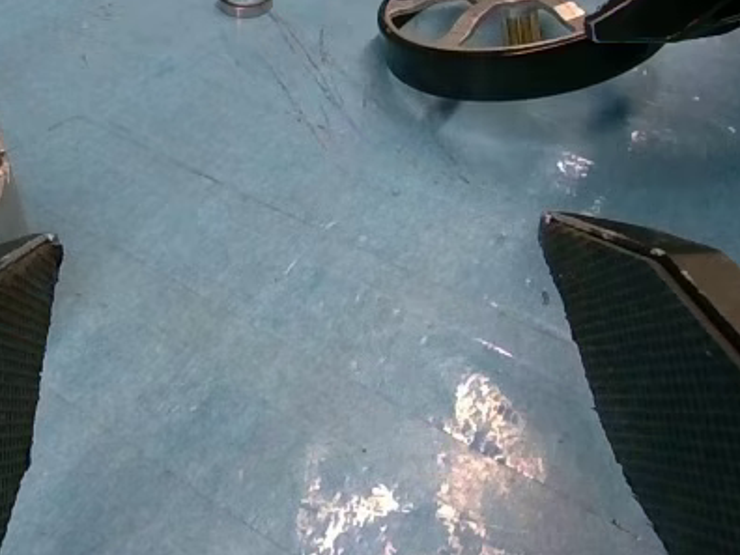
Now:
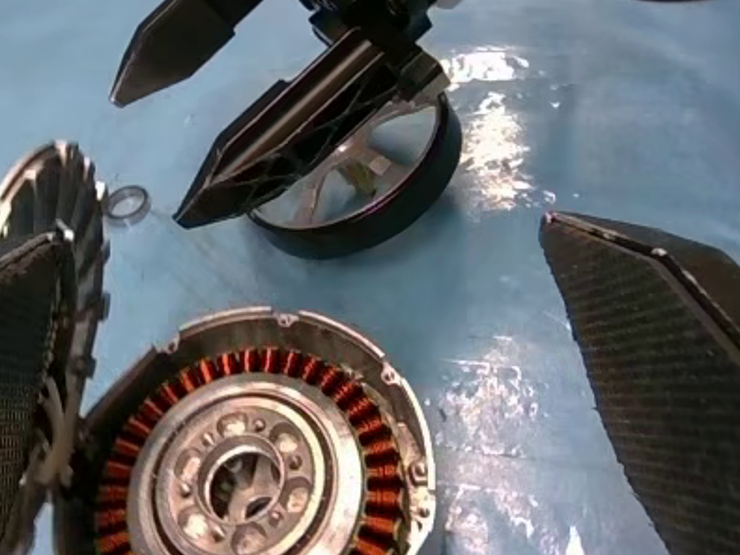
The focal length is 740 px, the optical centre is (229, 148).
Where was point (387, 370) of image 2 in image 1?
hidden
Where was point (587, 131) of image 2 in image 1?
out of view
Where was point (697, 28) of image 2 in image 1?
out of view
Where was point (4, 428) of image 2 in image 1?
on the gripper
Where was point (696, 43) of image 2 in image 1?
out of view
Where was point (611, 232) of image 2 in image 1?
on the gripper
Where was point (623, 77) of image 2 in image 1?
out of view
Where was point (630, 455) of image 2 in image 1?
on the gripper
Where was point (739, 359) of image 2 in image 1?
on the gripper
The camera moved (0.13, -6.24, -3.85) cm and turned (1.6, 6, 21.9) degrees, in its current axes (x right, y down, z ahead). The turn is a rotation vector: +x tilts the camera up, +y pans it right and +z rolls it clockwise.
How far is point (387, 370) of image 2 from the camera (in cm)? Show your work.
Same point in image 1: hidden, so can't triangulate
Depth by eye ≈ 18.2 cm
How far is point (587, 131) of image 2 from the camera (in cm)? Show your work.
Same point in image 1: out of view, so can't triangulate
Depth by eye ≈ 26.5 cm
